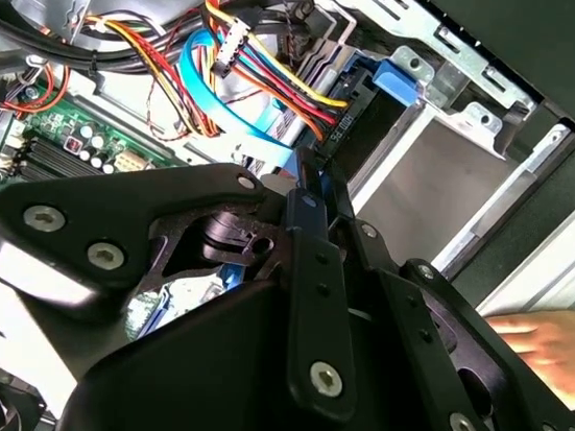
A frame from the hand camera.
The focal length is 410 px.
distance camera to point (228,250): 11.3 centimetres
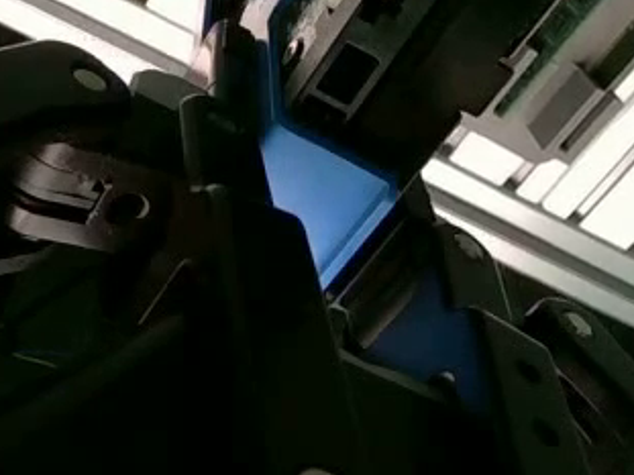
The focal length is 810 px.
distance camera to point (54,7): 33.4 centimetres
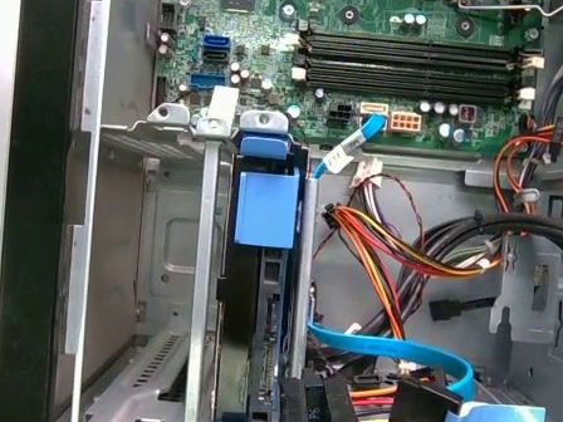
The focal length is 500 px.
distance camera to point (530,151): 30.9 centimetres
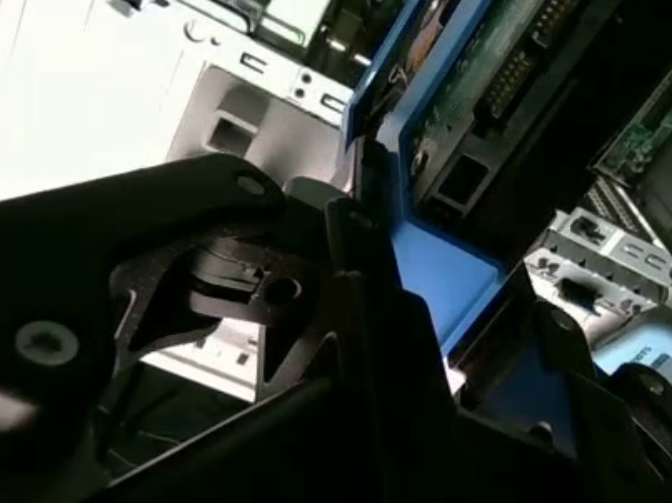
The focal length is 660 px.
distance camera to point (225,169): 11.0 centimetres
